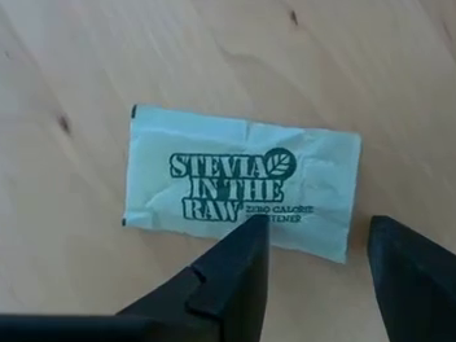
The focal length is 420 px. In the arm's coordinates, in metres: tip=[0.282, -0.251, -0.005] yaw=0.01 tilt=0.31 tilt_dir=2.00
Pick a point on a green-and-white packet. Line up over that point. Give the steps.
Green-and-white packet: at (239, 194)
Going straight down, the gripper lands at: (308, 231)
Error right in the image ≈ -0.019 m
Error up in the image ≈ 0.010 m
Image right, in the arm's axes = (cos(yaw), sin(yaw)) = (cos(0.01), sin(0.01)) = (1.000, 0.010)
Image up, in the arm's axes = (-sin(yaw), cos(yaw)) = (-0.010, 1.000)
Move = error right · image right + error up · image up = -0.019 · (1.000, 0.010) + 0.010 · (-0.010, 1.000) = (-0.019, 0.010) m
Target = tip + move = (0.282, -0.251) + (-0.019, 0.010) = (0.263, -0.241) m
Distance to move = √((-0.019)² + 0.010²) = 0.021 m
Lined up before moving (within 0.02 m)? 0.021 ≥ 0.02, so no
